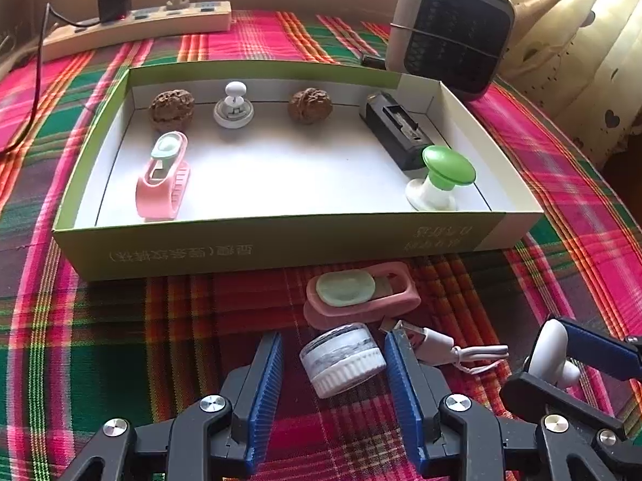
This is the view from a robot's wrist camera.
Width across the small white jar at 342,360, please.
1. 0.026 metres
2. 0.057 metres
1. 0.026 metres
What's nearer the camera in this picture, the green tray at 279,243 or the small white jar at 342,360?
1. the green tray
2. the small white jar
2. the small white jar
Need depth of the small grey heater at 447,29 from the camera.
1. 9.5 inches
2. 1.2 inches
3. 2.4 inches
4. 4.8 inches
1. 9.5 inches
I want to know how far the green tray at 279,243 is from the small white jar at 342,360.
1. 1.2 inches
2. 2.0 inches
2. 2.0 inches
